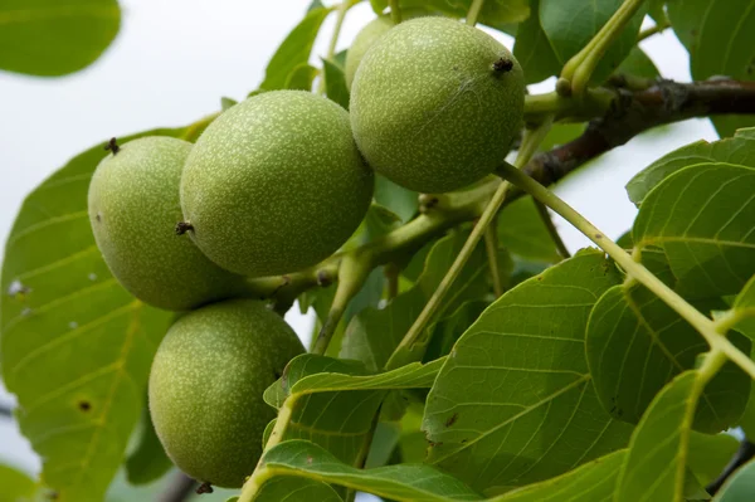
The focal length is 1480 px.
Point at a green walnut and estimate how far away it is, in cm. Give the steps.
Position in the image: (274, 184)
Opposite edges: (199, 247), (347, 123)
Size in the image = sqrt((347 - 199)^2 + (247 - 123)^2) = 193 px
True size ≈ 4.5 cm
Depth = focal length * true size / size in the image = 1480 * 4.5 / 193 = 34.5 cm
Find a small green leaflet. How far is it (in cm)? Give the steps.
Position in the image: (524, 385)
Opposite edges: (476, 486), (589, 249)
Size in the image = sqrt((589 - 476)^2 + (486 - 249)^2) = 263 px
True size ≈ 5.7 cm
Depth = focal length * true size / size in the image = 1480 * 5.7 / 263 = 32.1 cm
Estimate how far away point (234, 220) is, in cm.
34.5
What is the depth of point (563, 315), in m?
0.321
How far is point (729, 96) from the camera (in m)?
0.416
